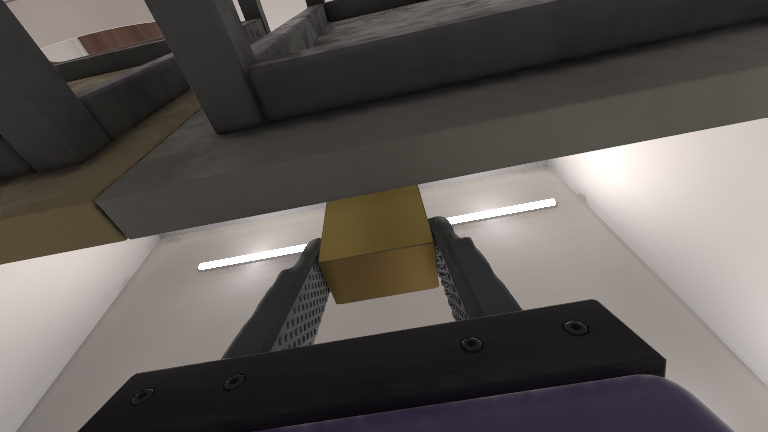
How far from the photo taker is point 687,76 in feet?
0.430

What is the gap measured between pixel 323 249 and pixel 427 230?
54 millimetres

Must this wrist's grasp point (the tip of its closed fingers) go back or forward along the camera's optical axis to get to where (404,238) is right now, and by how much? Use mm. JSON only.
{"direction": "back", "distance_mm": 28}

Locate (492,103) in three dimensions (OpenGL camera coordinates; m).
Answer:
(0.050, 0.052, -0.146)

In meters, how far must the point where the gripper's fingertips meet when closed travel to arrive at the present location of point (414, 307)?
2.331

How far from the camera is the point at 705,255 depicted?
1.847 meters

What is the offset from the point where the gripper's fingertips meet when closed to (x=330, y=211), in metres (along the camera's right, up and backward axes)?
(-0.029, 0.020, -0.003)

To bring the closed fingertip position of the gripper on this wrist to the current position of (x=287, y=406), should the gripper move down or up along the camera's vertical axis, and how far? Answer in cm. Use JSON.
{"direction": "down", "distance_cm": 1.7}

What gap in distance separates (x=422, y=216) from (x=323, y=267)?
5.7 cm

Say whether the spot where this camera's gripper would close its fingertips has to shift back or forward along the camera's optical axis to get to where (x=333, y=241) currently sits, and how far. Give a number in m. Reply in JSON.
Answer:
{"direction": "back", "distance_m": 0.019}

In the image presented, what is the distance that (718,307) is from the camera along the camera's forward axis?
5.994 ft

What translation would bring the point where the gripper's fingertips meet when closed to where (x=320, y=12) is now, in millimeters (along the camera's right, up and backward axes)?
(-96, 334, -308)

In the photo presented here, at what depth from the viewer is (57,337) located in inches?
100.88

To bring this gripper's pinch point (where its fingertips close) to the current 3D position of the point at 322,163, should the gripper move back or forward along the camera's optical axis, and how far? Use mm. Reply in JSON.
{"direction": "back", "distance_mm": 45}

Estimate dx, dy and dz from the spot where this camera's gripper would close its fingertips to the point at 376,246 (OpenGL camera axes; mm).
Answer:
(-1, 3, 29)

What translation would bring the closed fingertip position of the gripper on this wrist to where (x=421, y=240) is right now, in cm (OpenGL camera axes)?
(2.0, 0.6, 3.1)

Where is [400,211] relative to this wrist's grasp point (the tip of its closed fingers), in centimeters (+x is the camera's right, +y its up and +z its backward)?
(1.1, 2.0, 1.0)

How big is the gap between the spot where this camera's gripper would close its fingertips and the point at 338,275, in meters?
0.034

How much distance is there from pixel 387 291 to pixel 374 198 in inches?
2.18

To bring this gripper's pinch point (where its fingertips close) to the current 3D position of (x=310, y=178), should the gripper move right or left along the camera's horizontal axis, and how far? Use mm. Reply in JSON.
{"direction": "left", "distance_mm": 31}
